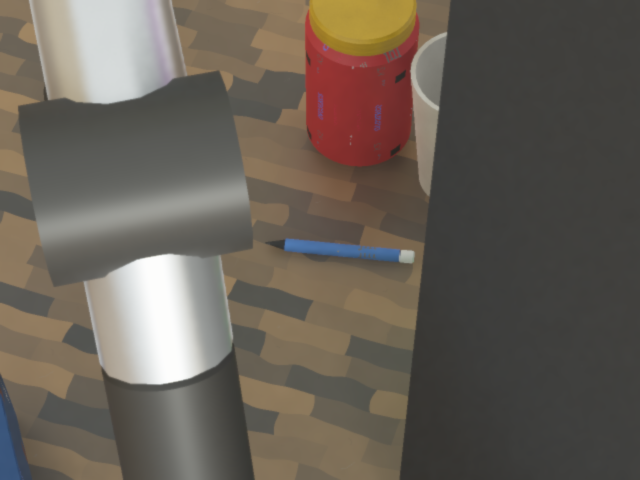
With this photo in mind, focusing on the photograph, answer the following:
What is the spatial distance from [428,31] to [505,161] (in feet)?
1.891

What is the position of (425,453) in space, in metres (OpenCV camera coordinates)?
(0.053, 0.107, 0.714)

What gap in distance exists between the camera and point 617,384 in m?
0.489

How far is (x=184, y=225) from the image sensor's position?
1.585 feet

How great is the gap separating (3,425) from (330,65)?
0.305m

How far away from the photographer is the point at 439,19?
1.057 meters

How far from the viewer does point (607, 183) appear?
43.4cm

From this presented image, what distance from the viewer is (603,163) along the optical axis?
0.430 m

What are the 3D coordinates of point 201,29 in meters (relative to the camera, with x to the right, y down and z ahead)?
(-0.088, -0.156, 1.051)

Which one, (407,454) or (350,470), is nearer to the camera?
(407,454)

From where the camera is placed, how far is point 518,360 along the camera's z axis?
0.556 metres

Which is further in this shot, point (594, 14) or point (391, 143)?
point (391, 143)

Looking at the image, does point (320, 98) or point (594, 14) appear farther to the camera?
point (320, 98)

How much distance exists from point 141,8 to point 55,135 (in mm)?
58

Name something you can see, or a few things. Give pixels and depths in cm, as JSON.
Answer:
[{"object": "pen", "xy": [344, 250], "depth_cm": 93.0}]

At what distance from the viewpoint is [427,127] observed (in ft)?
2.934

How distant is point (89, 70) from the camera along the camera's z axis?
19.27 inches

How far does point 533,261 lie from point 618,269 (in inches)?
2.20
